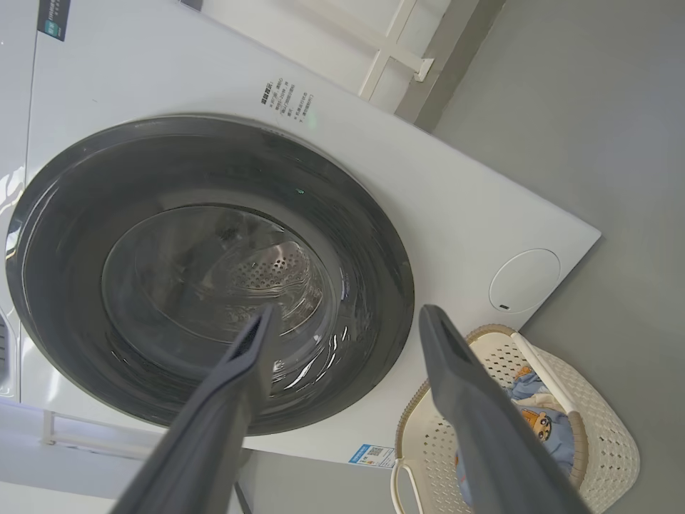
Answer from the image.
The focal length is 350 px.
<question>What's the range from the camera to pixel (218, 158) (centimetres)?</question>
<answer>Maybe 31.4 centimetres.</answer>
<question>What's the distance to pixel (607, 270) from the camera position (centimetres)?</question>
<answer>It's 47.6 centimetres away.</answer>
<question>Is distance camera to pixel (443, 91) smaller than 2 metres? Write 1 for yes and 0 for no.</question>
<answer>1</answer>
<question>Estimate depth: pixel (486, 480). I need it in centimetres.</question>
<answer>It's about 6.5 centimetres away.</answer>
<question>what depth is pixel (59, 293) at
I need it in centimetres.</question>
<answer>That's 38.6 centimetres.</answer>
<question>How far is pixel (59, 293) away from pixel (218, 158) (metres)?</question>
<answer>Best guess: 0.252 metres.</answer>
